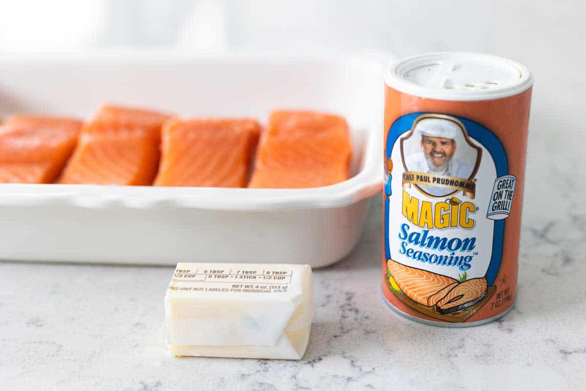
Operator: Estimate the distance between the camera and the cylindrical spice canister at pixel (452,186). I need it in cm. Answer in JSON.
Robot: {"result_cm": 51.0}
Operator: Find the depth of the raw salmon fillet at pixel (117,148). I need it in cm. Answer in JSON.
Robot: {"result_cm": 68.5}
Operator: I'm wondering how far the cylindrical spice canister at pixel (452,186) is from the raw salmon fillet at pixel (117,148). I need it in cm. Answer in JSON.
Robot: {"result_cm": 25.7}
Operator: depth of the stick of butter at pixel (240,310)
I need it in cm. Answer in JSON.
Robot: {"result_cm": 51.2}
